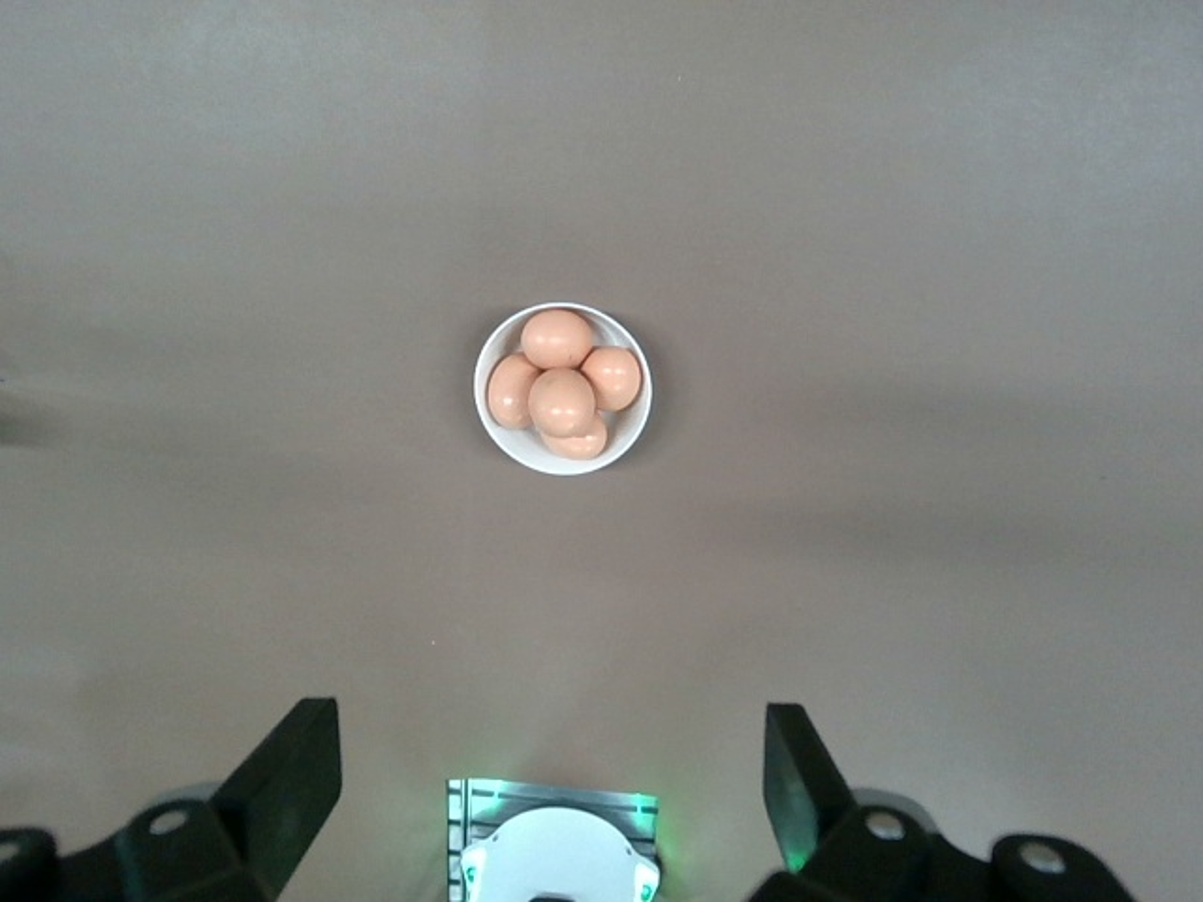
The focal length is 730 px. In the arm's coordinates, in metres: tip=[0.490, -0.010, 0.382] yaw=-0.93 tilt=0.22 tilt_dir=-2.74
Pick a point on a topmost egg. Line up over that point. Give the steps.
Topmost egg: at (561, 397)
Going straight down, the gripper lands at: (611, 382)
Gap right in the image ≈ -0.030 m
Gap up in the image ≈ -0.004 m
Image right, in the arm's axes = (cos(yaw), sin(yaw)) = (cos(-0.93), sin(-0.93)) = (0.598, -0.802)
Image up, in the arm's axes = (-sin(yaw), cos(yaw)) = (0.802, 0.598)
Move = gap right * image right + gap up * image up = -0.030 * (0.598, -0.802) + (-0.004) * (0.802, 0.598) = (-0.021, 0.022) m
Target = tip + move = (0.490, -0.010) + (-0.021, 0.022) = (0.469, 0.012) m
Distance to move = sqrt((-0.021)^2 + 0.022^2) = 0.030 m
Lined up before the move (within 0.02 m)? 0.030 >= 0.02, so no
